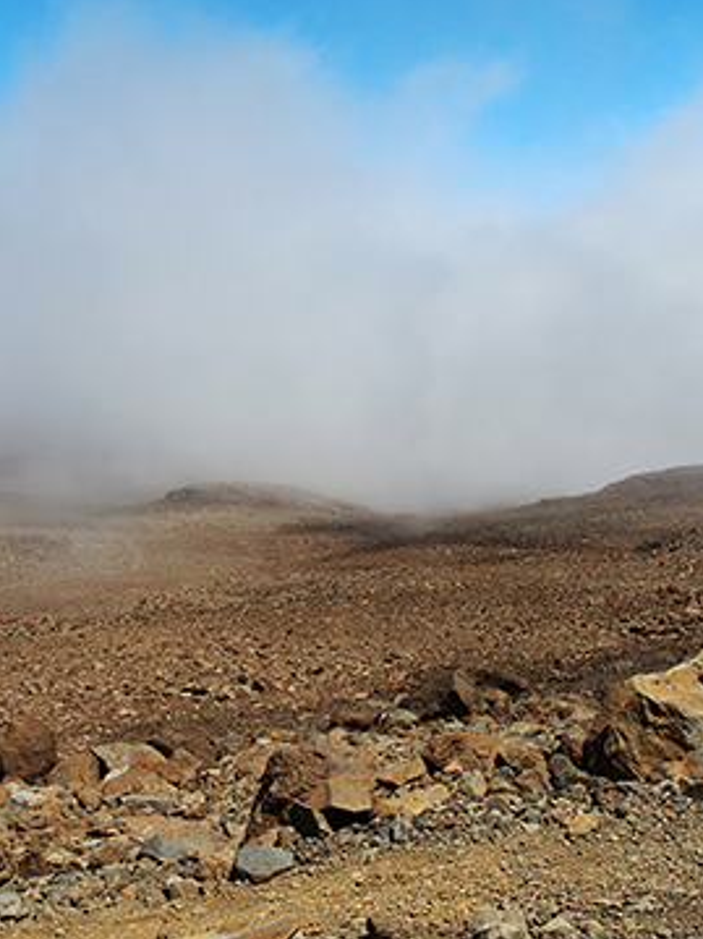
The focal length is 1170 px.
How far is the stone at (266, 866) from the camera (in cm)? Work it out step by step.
Edge pixels: (233, 864), (293, 864)
True size ≈ 36.4 cm
Size in pixels = 293 - 233 = 60 px
Depth = focal length × true size / size in pixels = 1170 × 36.4 / 60 = 709.8 cm
